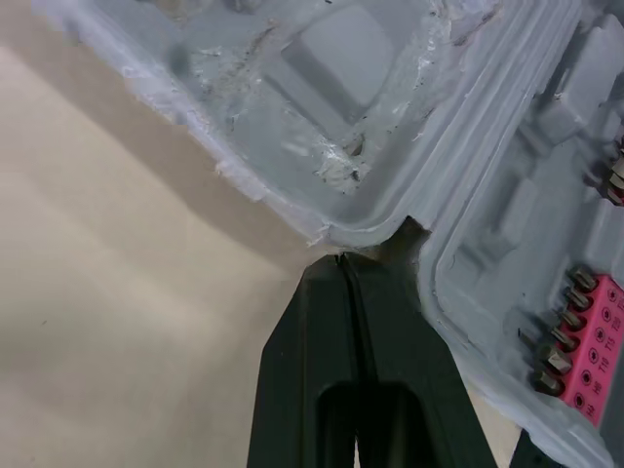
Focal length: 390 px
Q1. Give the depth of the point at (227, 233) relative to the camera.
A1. Somewhere near 9.6 centimeters.

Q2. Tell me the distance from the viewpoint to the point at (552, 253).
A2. Close to 12.8 centimeters.

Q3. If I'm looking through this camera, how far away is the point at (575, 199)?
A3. About 13.6 centimeters.

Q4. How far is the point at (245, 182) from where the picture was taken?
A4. Maybe 9.0 centimeters.

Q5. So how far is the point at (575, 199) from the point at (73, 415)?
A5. About 16.3 centimeters, straight-line.

